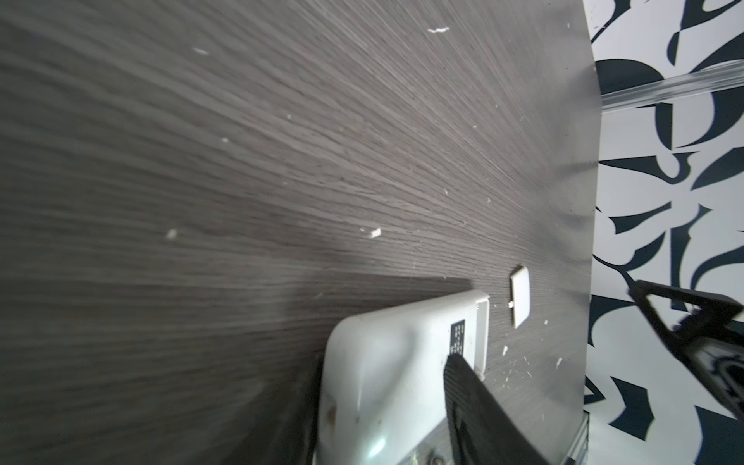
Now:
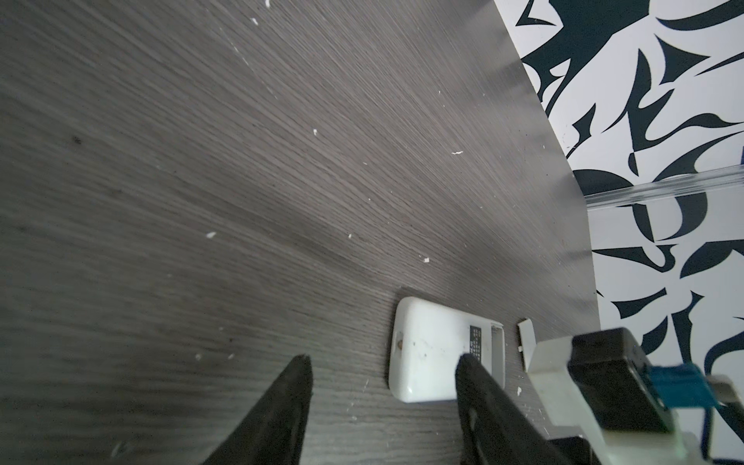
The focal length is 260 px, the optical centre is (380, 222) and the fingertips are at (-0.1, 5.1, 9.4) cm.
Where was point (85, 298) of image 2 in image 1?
out of view
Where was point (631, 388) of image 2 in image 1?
out of view
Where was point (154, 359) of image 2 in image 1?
out of view
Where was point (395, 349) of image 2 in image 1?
[323, 423]
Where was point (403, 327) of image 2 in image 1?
[337, 390]
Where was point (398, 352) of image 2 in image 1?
[329, 430]
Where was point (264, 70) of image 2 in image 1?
out of view
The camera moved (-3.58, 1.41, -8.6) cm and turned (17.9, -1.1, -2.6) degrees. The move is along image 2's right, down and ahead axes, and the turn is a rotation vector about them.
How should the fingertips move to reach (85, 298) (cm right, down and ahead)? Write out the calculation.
Same point in image 1: out of view, so can't triangulate
Depth ≈ 7.9 cm
Right of the camera = (x - centre x) * depth / focal length = (85 - 380) * 7.9 / 260 = -9.0 cm
Down from the camera = (y - centre y) * depth / focal length = (298 - 222) * 7.9 / 260 = 2.3 cm
Offset = (right, down, depth) - fingertips = (-9.0, 2.3, 7.9) - (-0.1, 5.1, 9.4) = (-8.9, -2.8, -1.5) cm
Would the fingertips close on that exact spot? no
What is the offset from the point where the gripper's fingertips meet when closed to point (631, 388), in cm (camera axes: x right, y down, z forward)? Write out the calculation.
Same point in image 1: out of view, so can't triangulate
Depth ≈ 11.9 cm
Right of the camera ≈ 11.5 cm
Down from the camera ≈ 7.2 cm
Offset = (right, down, depth) - fingertips = (11.5, 7.2, 11.9) - (-0.1, 5.1, 9.4) = (11.6, 2.1, 2.5) cm
Would the fingertips close on that exact spot? no
